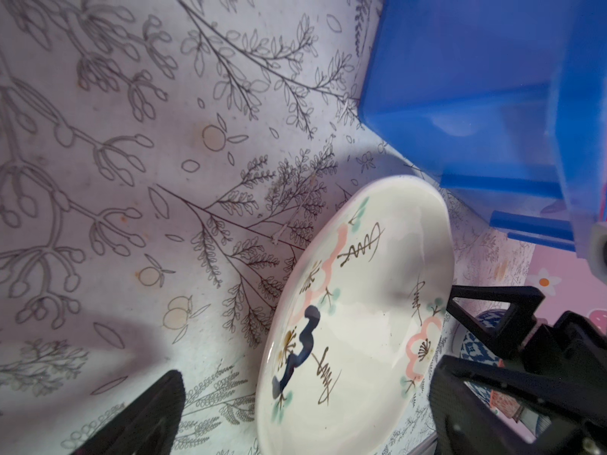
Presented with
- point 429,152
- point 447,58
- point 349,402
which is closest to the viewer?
point 447,58

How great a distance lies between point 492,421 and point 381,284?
12.5 cm

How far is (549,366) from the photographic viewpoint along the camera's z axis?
0.18 metres

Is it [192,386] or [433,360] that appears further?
[433,360]

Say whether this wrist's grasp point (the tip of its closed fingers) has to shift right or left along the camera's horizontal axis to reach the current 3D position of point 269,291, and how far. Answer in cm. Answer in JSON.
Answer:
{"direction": "left", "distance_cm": 1.9}

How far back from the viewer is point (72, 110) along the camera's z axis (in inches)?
3.03

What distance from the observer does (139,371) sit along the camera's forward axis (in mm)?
99

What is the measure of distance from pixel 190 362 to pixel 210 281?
0.115 feet

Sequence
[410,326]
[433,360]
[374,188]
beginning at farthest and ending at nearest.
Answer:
[433,360], [410,326], [374,188]

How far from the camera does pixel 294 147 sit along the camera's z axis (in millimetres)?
126

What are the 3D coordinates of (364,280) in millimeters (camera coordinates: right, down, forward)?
(41, 34, 171)

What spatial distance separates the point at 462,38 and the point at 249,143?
9.4 cm

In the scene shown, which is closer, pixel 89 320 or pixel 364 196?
pixel 89 320

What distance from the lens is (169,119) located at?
0.09 metres

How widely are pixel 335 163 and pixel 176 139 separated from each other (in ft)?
0.27

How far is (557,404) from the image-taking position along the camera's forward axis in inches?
4.73

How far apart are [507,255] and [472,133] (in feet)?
1.42

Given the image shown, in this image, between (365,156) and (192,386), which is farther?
(365,156)

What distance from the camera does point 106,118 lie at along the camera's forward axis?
8.2cm

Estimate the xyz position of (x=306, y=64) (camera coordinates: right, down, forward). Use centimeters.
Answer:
(0.1, -7.1, 12.2)

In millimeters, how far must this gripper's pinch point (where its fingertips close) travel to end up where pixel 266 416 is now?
41

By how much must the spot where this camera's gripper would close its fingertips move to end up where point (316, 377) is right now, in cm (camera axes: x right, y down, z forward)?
(0.7, 3.3, 6.5)

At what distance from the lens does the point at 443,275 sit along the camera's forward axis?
22.2cm

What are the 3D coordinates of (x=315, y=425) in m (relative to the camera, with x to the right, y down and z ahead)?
(0.008, 0.121, 0.162)

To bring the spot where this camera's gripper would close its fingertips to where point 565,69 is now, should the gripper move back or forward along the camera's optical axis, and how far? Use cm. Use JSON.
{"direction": "back", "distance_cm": 2.2}

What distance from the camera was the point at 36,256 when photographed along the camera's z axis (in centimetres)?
7.7
